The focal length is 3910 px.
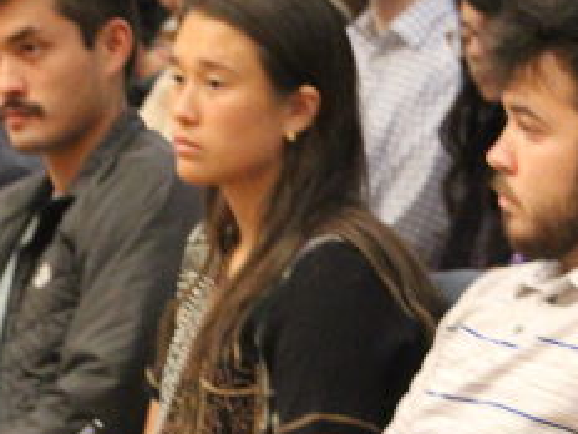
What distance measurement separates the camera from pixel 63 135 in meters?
5.32

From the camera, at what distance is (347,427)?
4.15 m

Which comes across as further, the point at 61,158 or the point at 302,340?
the point at 61,158

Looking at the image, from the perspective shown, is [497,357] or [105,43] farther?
[105,43]

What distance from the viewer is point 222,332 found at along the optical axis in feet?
14.4

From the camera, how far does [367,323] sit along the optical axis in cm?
421

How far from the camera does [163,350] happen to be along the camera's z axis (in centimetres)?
474

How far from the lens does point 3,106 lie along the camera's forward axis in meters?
5.34

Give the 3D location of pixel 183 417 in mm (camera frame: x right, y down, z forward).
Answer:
(-122, 232, 4527)

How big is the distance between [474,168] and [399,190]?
0.37 meters

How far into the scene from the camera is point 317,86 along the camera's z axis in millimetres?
4616

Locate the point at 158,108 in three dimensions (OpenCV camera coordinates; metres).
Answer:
(-0.25, -0.20, 7.40)

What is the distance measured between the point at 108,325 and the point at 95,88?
56 centimetres

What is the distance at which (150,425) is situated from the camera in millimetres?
4754

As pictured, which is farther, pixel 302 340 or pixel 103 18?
pixel 103 18

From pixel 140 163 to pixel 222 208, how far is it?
439mm

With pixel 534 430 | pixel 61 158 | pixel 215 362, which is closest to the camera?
pixel 534 430

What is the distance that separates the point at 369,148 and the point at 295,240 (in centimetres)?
284

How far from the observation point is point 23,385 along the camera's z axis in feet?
17.1

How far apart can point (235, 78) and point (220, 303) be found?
28 cm

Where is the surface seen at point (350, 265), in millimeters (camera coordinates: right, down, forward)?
(66, 53, 4258)

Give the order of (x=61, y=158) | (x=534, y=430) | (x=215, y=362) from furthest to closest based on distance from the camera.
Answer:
(x=61, y=158) > (x=215, y=362) > (x=534, y=430)

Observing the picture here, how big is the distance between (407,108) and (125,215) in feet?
7.46
